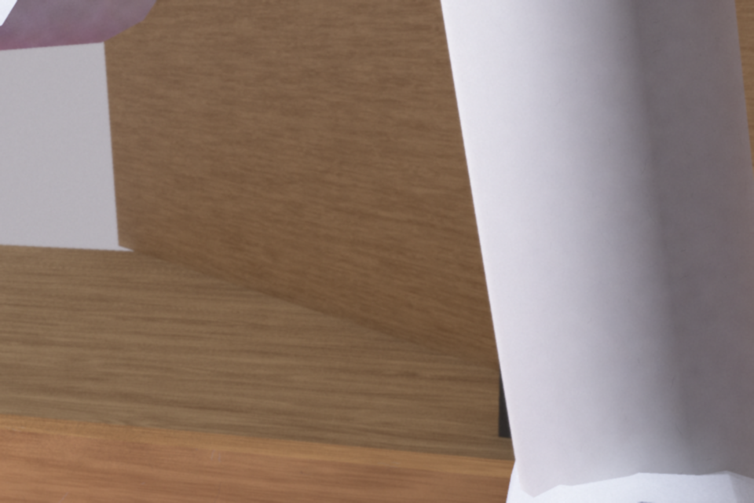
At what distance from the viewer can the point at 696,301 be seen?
0.862ft

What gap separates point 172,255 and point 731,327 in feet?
15.09

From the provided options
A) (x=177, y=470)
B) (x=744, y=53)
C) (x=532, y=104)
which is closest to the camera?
(x=532, y=104)

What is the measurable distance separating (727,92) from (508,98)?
0.186 feet

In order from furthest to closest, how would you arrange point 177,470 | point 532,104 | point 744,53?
point 744,53 → point 177,470 → point 532,104

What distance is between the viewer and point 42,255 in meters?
4.96

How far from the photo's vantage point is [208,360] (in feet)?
11.31

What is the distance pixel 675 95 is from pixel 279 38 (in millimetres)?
3731

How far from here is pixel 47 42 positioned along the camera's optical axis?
40.2cm

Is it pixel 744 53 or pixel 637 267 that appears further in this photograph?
pixel 744 53

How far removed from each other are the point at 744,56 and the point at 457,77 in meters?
2.43

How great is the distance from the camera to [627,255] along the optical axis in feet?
0.85

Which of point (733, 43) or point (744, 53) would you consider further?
point (744, 53)

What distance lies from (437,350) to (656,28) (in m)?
3.29

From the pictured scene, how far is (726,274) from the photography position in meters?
0.27

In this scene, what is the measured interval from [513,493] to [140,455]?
28.8 centimetres

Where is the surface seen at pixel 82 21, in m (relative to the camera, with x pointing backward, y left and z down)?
(-0.395, 0.115, -0.090)

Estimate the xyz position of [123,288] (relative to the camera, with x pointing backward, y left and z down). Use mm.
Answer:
(-4340, 1086, 160)

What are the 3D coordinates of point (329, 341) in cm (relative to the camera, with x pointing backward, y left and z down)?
(-362.7, 17.0, 32.2)

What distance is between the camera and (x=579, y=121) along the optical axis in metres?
0.25

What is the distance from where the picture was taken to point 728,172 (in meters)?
0.26

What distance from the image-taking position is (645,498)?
258mm

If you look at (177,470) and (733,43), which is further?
(177,470)
